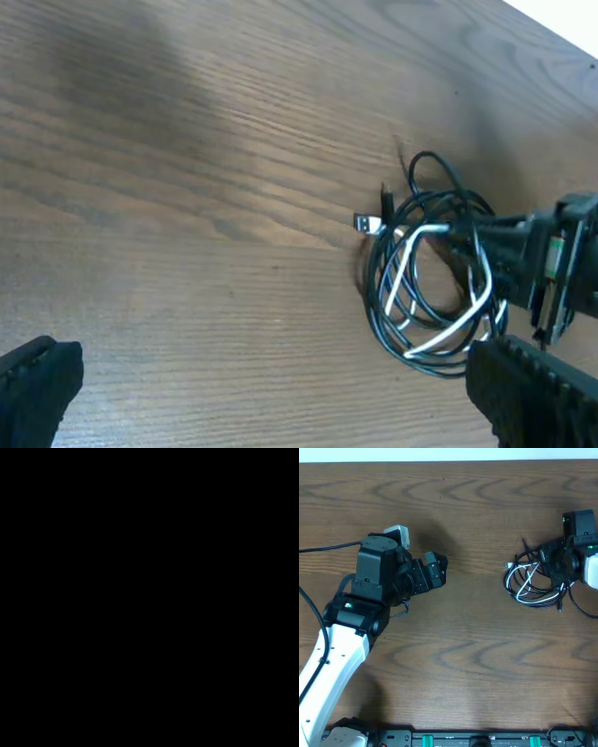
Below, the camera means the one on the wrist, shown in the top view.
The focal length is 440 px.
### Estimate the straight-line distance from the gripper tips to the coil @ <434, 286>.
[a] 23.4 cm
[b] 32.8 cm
b

